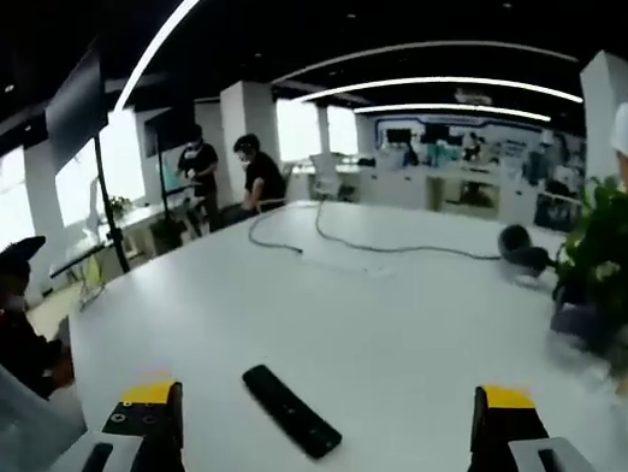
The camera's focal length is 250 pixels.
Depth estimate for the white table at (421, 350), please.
11.8 inches.

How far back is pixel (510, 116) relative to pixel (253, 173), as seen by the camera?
56.3 inches.

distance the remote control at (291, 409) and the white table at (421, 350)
7.5 inches.

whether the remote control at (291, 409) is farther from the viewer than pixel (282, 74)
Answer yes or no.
No.

